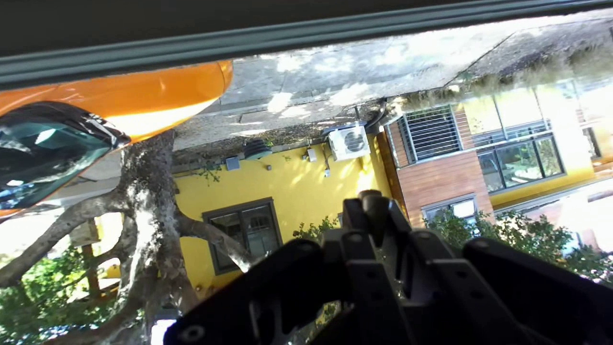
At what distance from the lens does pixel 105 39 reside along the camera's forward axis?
241 mm

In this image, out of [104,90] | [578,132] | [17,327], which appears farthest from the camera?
[578,132]

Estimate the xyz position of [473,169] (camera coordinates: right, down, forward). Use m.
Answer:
(3.005, -0.101, 6.407)

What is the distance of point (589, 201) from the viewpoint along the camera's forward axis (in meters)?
5.840

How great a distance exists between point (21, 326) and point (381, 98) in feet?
18.800

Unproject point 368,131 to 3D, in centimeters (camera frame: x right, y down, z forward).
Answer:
(118.7, -85.9, 694.7)

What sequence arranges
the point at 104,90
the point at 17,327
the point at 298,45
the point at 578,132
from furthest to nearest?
the point at 578,132
the point at 17,327
the point at 104,90
the point at 298,45

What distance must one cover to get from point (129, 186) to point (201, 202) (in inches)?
82.86

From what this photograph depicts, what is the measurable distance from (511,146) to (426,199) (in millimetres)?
1842

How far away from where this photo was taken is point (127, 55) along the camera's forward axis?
0.809ft

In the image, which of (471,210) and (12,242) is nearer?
(12,242)

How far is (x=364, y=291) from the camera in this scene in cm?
9.2

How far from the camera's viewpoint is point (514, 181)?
633.1 cm

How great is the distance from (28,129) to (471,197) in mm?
6269

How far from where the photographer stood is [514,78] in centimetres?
541.3

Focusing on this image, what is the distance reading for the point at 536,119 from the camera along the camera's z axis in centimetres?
640.6

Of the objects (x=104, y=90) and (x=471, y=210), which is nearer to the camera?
(x=104, y=90)

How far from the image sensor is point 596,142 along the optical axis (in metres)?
5.966

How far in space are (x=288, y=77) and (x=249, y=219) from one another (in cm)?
323.1

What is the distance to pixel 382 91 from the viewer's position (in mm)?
5292

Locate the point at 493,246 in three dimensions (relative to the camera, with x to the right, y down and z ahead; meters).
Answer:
(0.062, 0.024, 0.119)

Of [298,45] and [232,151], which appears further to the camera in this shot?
[232,151]

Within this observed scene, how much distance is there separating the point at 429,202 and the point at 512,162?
5.552ft
